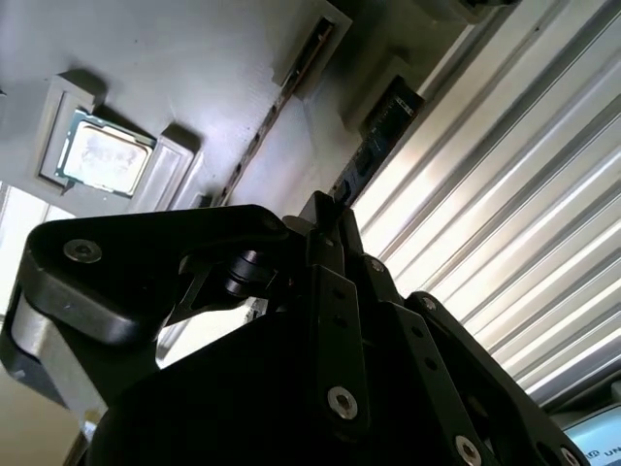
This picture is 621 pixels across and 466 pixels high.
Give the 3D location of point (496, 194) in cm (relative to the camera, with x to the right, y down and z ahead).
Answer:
(10.3, -2.1, 21.0)

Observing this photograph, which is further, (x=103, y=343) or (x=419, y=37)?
(x=419, y=37)

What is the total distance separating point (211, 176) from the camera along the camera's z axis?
0.196 m

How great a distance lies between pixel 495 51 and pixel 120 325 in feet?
0.611

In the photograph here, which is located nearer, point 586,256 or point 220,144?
point 220,144

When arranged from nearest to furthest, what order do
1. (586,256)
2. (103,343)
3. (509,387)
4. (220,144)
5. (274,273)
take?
(103,343) → (509,387) → (274,273) → (220,144) → (586,256)

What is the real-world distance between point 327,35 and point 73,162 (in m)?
0.129

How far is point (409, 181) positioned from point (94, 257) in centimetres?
16.6

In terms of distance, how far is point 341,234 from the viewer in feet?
0.441

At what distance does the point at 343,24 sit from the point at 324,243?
0.276 feet

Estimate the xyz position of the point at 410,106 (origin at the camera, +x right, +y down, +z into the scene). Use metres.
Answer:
(0.034, -0.043, 0.129)

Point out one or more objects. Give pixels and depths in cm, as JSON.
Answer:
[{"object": "ram", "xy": [374, 146], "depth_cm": 13.9}]

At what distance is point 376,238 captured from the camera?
22.4 centimetres

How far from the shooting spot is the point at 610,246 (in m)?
0.227

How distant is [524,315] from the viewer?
0.840 ft

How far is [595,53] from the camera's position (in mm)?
173

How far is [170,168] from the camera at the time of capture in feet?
0.604

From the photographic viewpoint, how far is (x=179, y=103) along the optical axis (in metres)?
0.177
